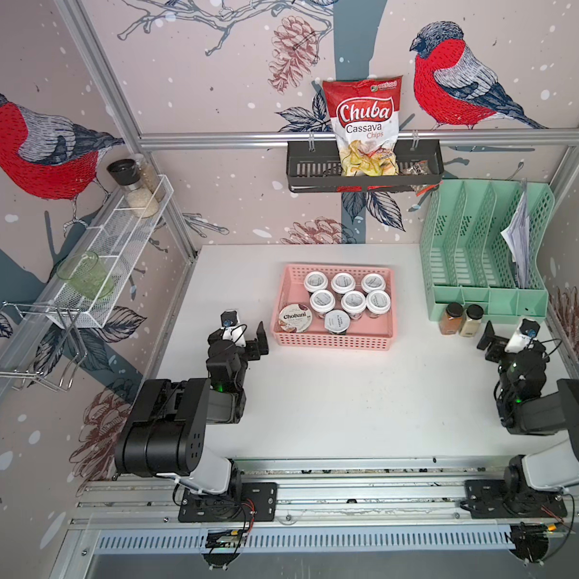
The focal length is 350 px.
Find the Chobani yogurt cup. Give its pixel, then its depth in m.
(295, 318), 0.994 m
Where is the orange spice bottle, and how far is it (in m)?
(447, 326), 0.977 m
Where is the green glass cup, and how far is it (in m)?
(84, 270), 0.703 m
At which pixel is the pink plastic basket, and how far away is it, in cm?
(321, 306), 99.7 cm
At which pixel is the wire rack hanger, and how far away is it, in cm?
(43, 344), 68.5 cm
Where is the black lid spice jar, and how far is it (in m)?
(126, 172), 0.796 m
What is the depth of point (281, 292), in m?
1.02
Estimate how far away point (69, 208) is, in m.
0.76
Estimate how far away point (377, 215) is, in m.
1.20
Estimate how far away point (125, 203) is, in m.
0.85
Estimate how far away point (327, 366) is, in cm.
95.9
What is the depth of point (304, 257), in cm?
126.1
